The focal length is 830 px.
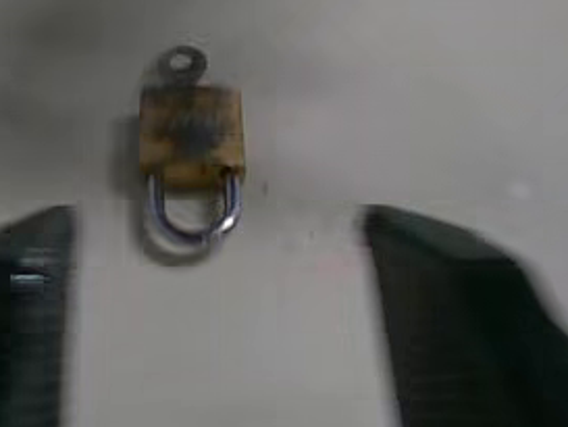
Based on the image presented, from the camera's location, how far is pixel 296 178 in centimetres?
18.6

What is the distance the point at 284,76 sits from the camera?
8.03 inches

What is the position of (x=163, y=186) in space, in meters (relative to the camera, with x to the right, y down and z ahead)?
(-0.026, -0.006, 0.174)

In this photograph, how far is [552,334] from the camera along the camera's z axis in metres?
0.076

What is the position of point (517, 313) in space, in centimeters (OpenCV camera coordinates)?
(2.0, 0.9, 7.8)

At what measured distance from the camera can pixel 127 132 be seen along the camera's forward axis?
0.187 meters

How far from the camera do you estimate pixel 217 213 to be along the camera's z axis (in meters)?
0.177

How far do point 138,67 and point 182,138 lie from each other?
35 mm

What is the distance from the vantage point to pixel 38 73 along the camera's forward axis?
19.5 cm

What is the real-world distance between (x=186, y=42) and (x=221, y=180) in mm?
49

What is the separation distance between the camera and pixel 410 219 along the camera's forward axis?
100 mm

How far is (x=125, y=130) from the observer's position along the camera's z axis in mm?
188

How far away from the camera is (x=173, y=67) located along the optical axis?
201 mm

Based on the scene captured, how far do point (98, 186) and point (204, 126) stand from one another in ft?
0.088

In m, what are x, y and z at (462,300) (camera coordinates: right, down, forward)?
(0.016, 0.008, 0.079)
